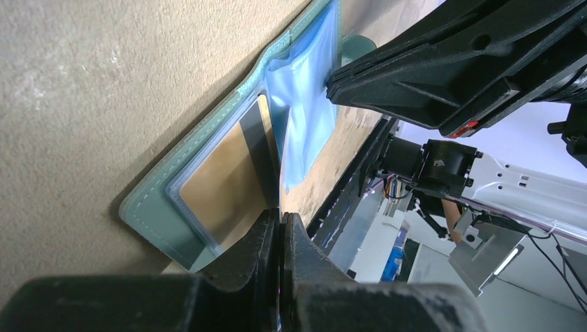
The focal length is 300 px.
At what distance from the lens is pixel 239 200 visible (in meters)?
0.143

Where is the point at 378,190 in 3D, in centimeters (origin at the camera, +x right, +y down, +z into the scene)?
(19.7, 5.7, 72.8)

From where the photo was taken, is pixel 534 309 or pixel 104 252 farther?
pixel 534 309

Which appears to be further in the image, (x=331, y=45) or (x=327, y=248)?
(x=327, y=248)

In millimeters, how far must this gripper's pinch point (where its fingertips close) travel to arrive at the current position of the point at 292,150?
41

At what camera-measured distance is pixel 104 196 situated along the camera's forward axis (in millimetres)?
86

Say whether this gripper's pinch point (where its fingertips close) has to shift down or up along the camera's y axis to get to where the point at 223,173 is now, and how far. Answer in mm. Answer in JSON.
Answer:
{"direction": "up", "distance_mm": 22}

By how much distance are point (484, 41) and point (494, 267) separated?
793 millimetres

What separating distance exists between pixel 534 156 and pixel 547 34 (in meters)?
0.680

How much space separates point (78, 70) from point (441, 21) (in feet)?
0.565

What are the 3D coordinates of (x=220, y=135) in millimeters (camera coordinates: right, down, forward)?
(-29, -12, 111)

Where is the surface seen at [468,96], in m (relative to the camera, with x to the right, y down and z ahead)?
(0.104, -0.043, 0.180)

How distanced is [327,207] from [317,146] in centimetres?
18.1

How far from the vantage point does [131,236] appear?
0.101 metres

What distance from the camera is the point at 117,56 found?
7.5 centimetres

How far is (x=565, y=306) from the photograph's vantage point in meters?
2.598

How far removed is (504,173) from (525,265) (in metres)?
2.823

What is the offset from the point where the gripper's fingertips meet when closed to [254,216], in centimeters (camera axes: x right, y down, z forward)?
(-1.6, 0.2, 1.6)

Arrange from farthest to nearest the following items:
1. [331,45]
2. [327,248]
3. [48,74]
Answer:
[327,248] > [331,45] > [48,74]

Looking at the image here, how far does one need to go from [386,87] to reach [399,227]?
2.634 metres

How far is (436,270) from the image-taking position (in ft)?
8.941

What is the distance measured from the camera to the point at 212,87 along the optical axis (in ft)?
0.359

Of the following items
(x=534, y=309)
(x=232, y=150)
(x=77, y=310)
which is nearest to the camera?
(x=77, y=310)

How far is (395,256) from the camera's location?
2705 mm

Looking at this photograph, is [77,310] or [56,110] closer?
[77,310]

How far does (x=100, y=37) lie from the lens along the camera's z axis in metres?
0.069

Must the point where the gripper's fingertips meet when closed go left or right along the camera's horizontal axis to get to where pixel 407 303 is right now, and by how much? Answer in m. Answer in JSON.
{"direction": "right", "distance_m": 0.019}
